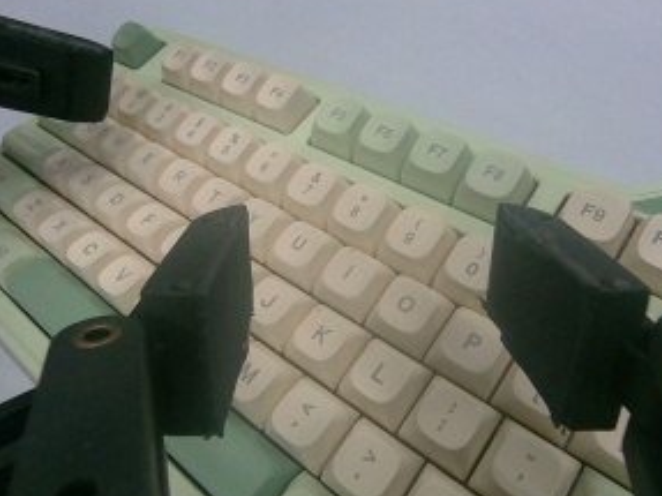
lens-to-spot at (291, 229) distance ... 6 inches
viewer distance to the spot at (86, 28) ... 13 inches
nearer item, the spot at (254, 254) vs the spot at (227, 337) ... The spot at (227, 337)
